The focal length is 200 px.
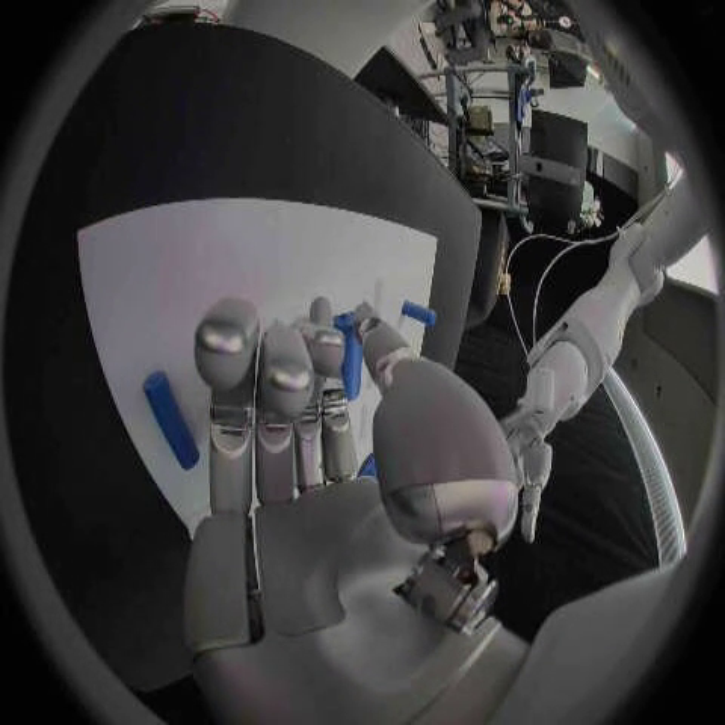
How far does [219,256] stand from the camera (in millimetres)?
94

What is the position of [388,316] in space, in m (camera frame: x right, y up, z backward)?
(0.037, 0.042, -0.235)

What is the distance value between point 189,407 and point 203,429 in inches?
0.70

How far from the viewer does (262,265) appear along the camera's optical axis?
0.116 m

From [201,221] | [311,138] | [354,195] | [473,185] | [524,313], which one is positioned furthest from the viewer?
[524,313]

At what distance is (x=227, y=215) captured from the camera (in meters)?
0.090

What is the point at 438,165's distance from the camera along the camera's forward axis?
0.235 metres

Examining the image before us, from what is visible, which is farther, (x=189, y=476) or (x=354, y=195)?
(x=354, y=195)

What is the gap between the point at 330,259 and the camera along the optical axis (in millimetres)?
154

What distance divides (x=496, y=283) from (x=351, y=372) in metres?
1.477

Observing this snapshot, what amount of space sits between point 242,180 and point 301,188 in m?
0.043

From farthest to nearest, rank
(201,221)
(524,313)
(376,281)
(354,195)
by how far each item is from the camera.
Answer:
(524,313)
(376,281)
(354,195)
(201,221)

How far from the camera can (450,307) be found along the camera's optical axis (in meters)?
0.453

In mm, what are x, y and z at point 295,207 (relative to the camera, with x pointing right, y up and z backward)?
(-42, 84, -119)

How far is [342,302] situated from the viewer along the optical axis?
177 mm

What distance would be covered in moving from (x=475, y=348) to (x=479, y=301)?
0.859 meters

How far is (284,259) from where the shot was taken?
0.126m

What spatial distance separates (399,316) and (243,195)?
205mm

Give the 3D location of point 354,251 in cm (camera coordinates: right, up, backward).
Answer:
(-0.3, 7.8, -17.0)

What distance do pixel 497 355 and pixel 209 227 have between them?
2.447 meters

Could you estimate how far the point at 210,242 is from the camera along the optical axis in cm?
8.8

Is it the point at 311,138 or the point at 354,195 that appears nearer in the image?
the point at 311,138

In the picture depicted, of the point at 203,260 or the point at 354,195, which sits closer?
the point at 203,260
